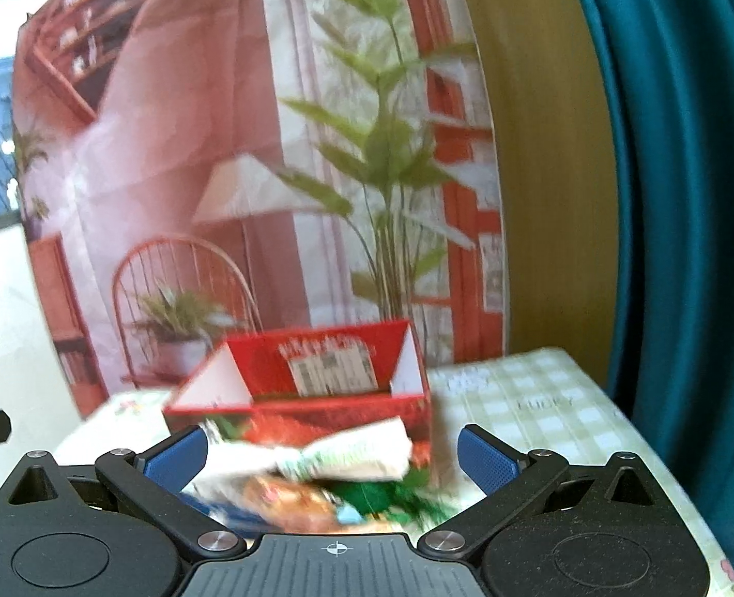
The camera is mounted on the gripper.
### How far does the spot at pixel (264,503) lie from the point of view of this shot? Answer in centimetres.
31.7 centimetres

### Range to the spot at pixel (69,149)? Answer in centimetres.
74.7 centimetres

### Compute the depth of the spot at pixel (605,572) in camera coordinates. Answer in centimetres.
4.0 centimetres

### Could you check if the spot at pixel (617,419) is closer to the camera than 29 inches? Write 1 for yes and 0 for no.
1

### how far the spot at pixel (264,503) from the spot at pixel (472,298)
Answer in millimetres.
562 millimetres

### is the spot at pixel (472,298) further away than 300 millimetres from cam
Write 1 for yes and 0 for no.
1

